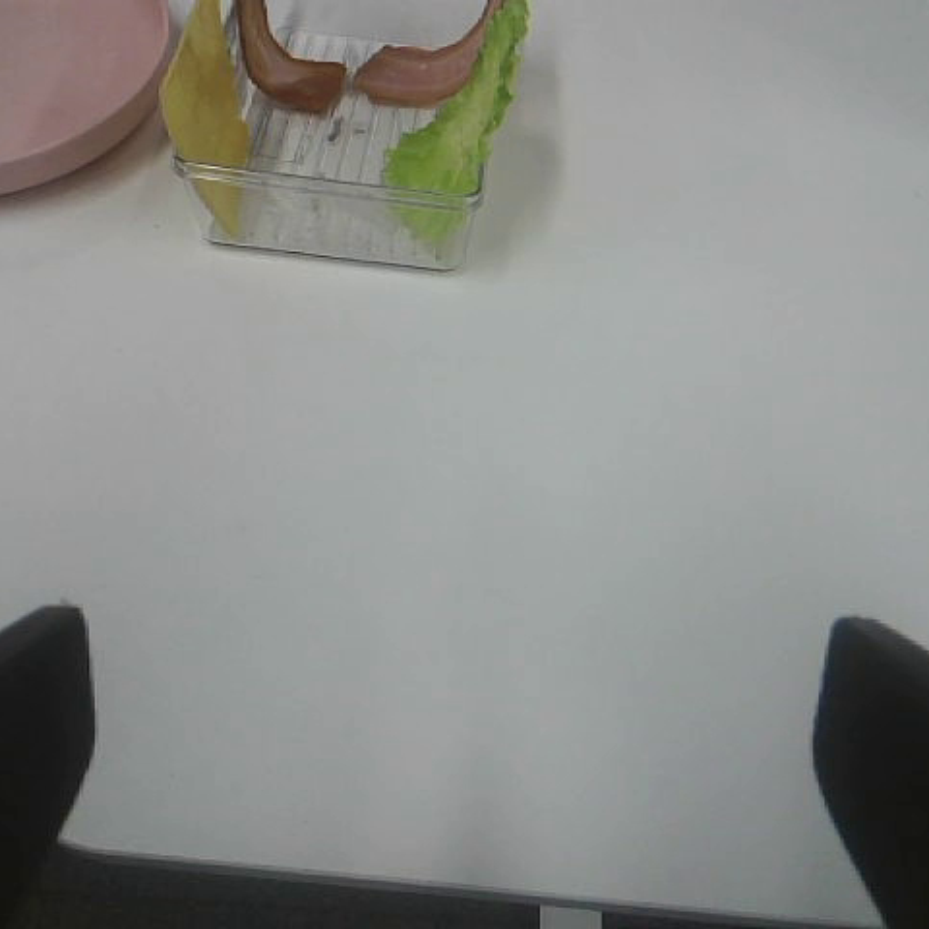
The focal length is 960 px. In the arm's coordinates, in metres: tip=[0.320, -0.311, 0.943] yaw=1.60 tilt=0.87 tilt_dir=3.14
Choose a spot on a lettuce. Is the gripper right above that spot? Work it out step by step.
Lettuce: at (457, 117)
Going straight down, the gripper lands at: (423, 853)
Gap right in the image ≈ 0.012 m
Gap up in the image ≈ 0.304 m
Image right, in the arm's axes = (cos(yaw), sin(yaw)) = (cos(1.60), sin(1.60)) = (-0.029, 1.000)
Image up, in the arm's axes = (-sin(yaw), cos(yaw)) = (-1.000, -0.029)
Move = gap right × image right + gap up × image up = 0.012 × (-0.029, 1.000) + 0.304 × (-1.000, -0.029) = (-0.304, 0.003) m
Goal = tip + move = (0.320, -0.311) + (-0.304, 0.003) = (0.016, -0.308) m
Distance to move = √((-0.304)² + 0.003²) = 0.304 m
Lined up (within 0.02 m)? 0.304 ≥ 0.02, so no
